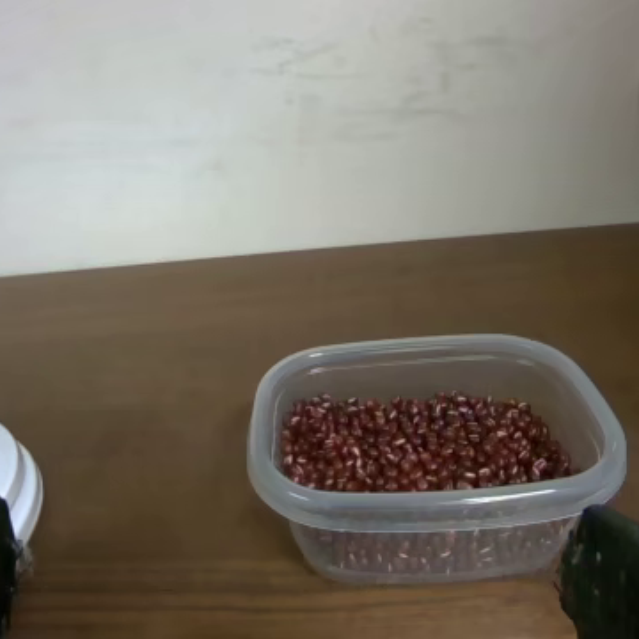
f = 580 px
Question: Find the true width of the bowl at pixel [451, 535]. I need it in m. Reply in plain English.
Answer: Maybe 0.154 m.

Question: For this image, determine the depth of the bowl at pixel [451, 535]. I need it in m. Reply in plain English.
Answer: Looks like 0.236 m.

